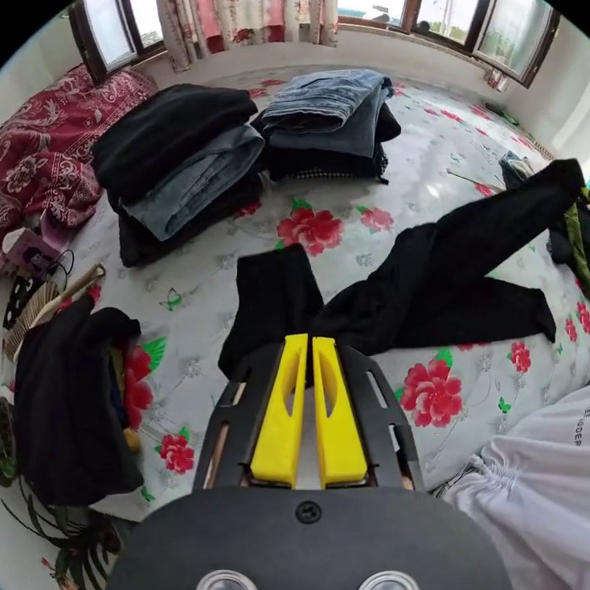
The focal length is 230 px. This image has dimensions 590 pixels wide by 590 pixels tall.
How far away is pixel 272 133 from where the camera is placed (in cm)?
50.8

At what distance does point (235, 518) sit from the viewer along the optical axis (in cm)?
3.6

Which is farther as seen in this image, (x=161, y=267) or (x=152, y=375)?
(x=161, y=267)

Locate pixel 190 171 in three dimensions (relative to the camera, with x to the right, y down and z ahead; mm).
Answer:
(-232, -281, 447)

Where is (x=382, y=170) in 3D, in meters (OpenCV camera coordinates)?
(0.253, -0.387, 0.611)

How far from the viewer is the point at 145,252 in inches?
20.27

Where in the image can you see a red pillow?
[30, 161]

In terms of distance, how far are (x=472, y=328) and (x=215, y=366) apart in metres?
0.575

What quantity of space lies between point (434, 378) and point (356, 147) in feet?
1.820

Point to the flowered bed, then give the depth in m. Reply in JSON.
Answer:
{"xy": [415, 145], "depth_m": 0.732}

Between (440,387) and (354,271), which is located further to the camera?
(354,271)

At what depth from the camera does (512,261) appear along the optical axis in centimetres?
48.8

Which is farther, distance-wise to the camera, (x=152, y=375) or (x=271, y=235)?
(x=271, y=235)

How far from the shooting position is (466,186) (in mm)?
630

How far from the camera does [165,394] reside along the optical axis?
416mm

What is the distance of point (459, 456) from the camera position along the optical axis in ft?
1.001

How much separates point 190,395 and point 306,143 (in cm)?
62.8

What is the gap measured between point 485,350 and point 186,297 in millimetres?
713

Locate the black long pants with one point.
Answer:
(440, 282)

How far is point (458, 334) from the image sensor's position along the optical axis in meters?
0.409
